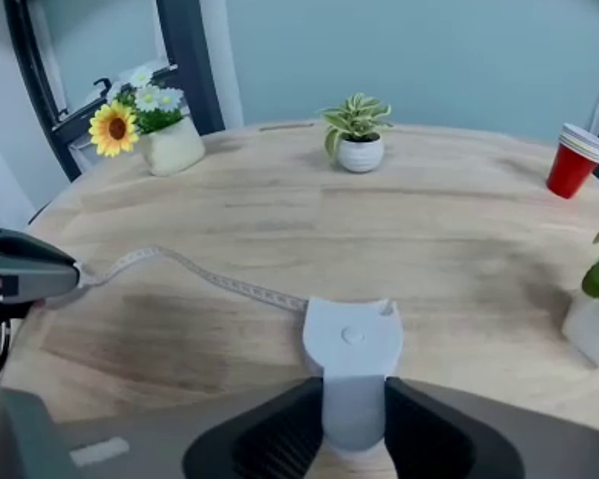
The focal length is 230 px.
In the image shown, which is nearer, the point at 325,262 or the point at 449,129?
the point at 325,262

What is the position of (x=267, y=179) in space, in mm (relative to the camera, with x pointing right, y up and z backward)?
(-44, 79, -311)

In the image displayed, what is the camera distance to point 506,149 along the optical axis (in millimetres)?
331

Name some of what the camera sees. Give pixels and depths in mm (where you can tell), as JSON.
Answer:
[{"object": "red cup", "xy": [575, 161]}, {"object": "tape measure case", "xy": [351, 342], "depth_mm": 108}]

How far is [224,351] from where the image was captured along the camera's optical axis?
0.145 metres

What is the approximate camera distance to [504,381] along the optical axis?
8.8cm

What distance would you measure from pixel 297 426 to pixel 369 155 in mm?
274

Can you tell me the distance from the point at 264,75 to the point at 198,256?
79.6cm

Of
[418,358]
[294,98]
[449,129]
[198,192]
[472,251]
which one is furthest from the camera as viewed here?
[294,98]

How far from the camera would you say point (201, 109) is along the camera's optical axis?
756 mm

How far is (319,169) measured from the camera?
12.37 inches

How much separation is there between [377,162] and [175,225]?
25.7cm

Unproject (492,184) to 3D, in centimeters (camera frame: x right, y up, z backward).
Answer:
(25.6, 8.4, -24.1)

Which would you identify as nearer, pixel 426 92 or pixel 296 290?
pixel 296 290

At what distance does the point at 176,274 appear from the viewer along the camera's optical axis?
8.15 inches

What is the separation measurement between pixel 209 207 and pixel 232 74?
0.741 m

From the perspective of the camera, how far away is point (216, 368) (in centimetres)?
13.7

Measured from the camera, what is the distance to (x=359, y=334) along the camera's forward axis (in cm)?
11.0
